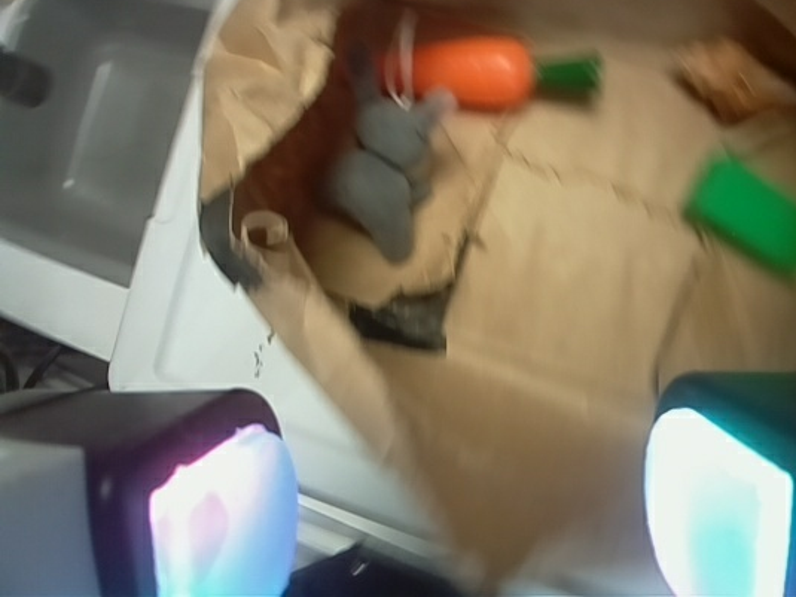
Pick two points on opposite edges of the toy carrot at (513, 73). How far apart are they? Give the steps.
Physical size ≈ 10.4 cm
Edges: (381, 73), (600, 73)
Size in pixels = 600 − 381 = 219 px
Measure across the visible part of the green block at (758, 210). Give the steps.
Physical size ≈ 3.3 cm
Edges: (736, 248), (773, 186)
Size in pixels = √((773 − 736)² + (248 − 186)²) = 72 px
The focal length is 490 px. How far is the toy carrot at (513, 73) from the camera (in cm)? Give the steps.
Depth = focal length × physical size / size in pixels = 490 × 10.4 / 219 = 23.3 cm
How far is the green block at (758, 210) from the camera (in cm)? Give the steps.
Depth = focal length × physical size / size in pixels = 490 × 3.3 / 72 = 22.5 cm
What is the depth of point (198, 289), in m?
0.270
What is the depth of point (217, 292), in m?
0.268
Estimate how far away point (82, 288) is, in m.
0.309
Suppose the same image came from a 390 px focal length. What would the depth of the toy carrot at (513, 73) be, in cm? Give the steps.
Depth = focal length × physical size / size in pixels = 390 × 10.4 / 219 = 18.5 cm
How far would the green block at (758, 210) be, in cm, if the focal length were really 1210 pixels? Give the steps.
Depth = focal length × physical size / size in pixels = 1210 × 3.3 / 72 = 55.5 cm
